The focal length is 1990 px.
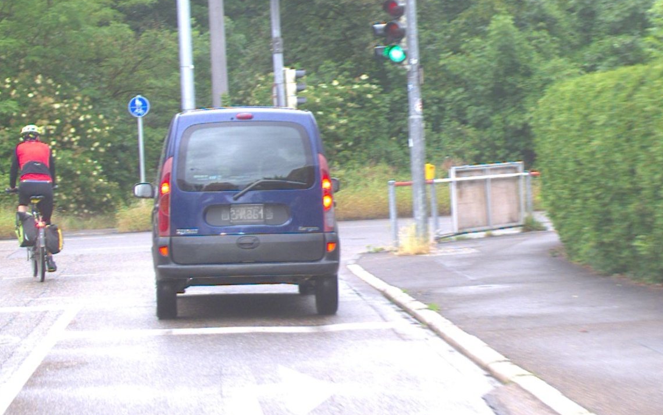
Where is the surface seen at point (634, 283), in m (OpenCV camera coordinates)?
(2.88, 0.71, 18.93)

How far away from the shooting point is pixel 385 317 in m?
17.3

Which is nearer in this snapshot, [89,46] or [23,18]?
[23,18]

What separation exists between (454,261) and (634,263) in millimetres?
4652

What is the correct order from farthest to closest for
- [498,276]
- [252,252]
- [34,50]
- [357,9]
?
1. [357,9]
2. [34,50]
3. [498,276]
4. [252,252]

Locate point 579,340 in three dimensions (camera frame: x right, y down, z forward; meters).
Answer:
(1.77, 0.94, 14.20)

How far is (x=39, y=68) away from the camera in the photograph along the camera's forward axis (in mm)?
47734

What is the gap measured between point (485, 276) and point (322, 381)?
817 centimetres

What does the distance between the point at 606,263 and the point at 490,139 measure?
27.9 m

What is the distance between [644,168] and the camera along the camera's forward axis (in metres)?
17.4

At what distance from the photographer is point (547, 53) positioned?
47.5 m

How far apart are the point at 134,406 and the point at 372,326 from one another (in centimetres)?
490

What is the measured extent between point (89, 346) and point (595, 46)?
37539 mm

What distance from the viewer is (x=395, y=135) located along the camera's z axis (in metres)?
49.8

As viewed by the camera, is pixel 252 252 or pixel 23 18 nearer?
pixel 252 252

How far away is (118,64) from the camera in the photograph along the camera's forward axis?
169ft

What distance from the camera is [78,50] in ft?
156

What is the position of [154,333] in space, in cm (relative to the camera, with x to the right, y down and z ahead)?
(-145, 103, 1645)

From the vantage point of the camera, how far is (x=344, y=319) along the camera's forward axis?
681 inches

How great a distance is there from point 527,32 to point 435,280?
2582 centimetres

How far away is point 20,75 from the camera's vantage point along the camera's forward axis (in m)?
46.8

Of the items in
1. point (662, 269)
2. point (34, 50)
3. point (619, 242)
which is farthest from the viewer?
point (34, 50)

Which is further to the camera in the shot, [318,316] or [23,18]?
[23,18]
